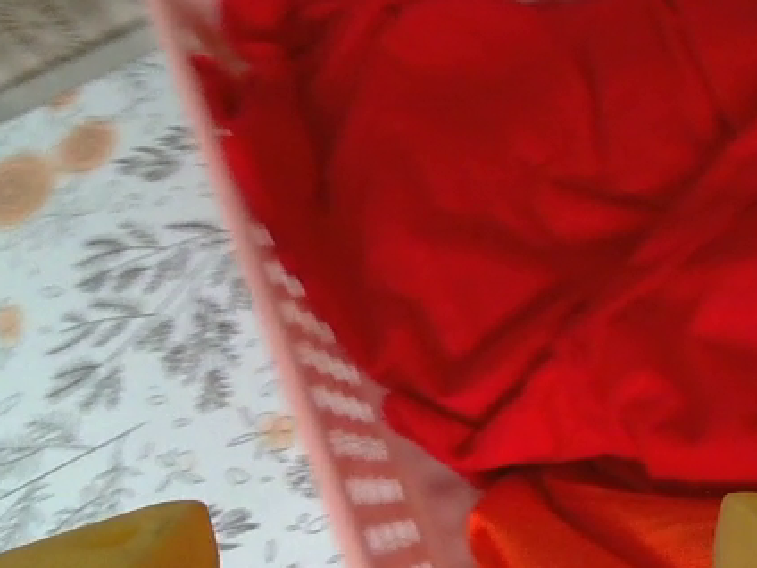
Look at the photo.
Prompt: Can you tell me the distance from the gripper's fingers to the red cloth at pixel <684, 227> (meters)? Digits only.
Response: 0.151

